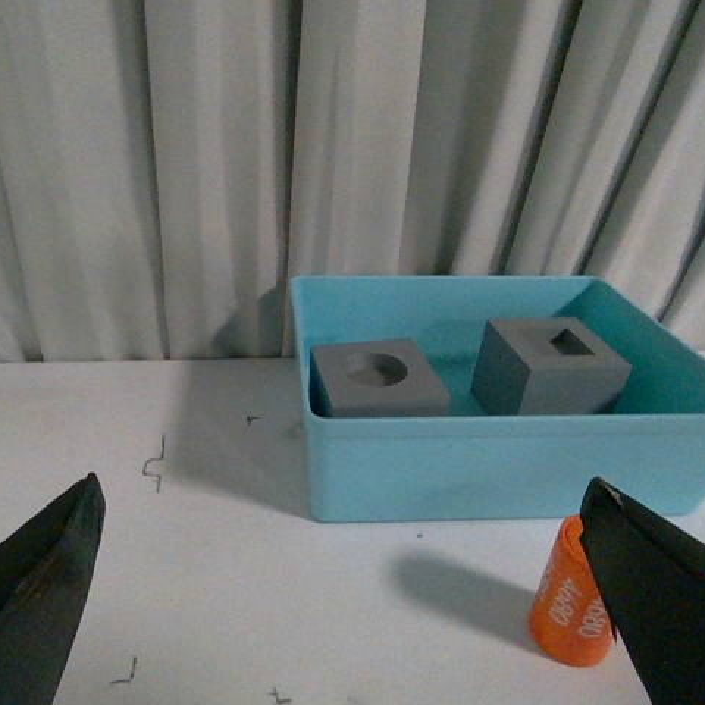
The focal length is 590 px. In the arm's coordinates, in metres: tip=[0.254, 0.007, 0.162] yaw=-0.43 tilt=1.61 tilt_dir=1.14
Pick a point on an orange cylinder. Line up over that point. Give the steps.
Orange cylinder: pixel (569, 599)
Going straight down, the gripper lands: below the image
Gap right in the image ~ 0.161 m
Gap up in the image ~ 0.144 m
Image right, in the arm's axes = (cos(yaw), sin(yaw)) = (cos(-0.43), sin(-0.43)) = (0.909, -0.417)
Image up, in the arm's axes = (-sin(yaw), cos(yaw)) = (0.417, 0.909)
Move = gap right * image right + gap up * image up = 0.161 * (0.909, -0.417) + 0.144 * (0.417, 0.909) = (0.206, 0.064) m
New position = tip + move = (0.254, 0.007) + (0.206, 0.064) = (0.460, 0.071) m
Length of the move = sqrt(0.206**2 + 0.064**2) = 0.216 m
Already lined up (within 0.02 m)? 0.216 >= 0.02, so no
